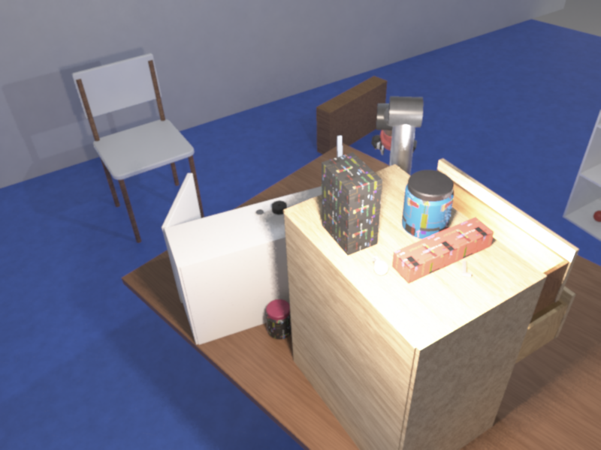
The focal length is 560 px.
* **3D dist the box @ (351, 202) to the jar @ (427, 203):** 0.15 meters
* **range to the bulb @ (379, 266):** 0.99 meters
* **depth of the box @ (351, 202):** 0.96 meters
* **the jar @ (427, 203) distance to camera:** 1.01 meters
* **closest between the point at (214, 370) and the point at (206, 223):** the point at (206, 223)
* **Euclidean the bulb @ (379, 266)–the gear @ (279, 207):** 0.53 meters
